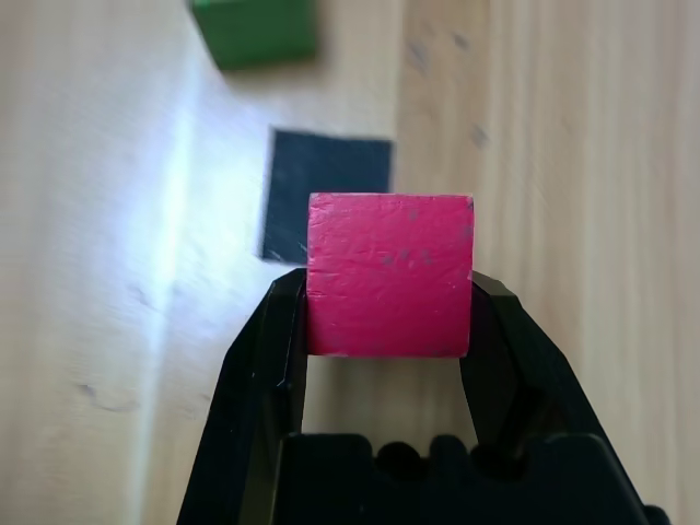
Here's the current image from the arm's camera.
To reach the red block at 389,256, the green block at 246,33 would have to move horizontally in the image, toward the right.
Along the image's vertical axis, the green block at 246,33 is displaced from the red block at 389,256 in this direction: up.
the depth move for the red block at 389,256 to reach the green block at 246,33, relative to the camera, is farther
